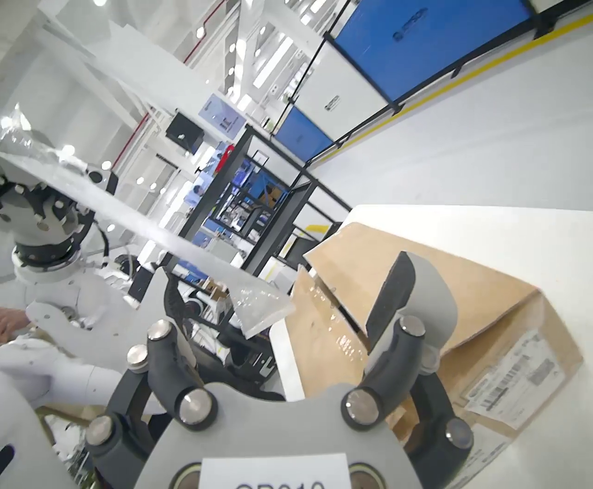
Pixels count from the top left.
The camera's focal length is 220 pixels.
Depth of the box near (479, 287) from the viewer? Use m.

The camera is 0.183m from the box near (479, 287).

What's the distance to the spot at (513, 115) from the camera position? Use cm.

The camera is 114.6cm from the spot at (513, 115).

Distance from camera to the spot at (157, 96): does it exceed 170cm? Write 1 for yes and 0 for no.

1

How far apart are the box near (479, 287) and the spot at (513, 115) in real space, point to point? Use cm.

Straight line: 164.1cm.

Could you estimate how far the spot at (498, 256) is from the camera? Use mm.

Maybe 334mm.

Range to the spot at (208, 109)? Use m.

The depth is 3.588m.

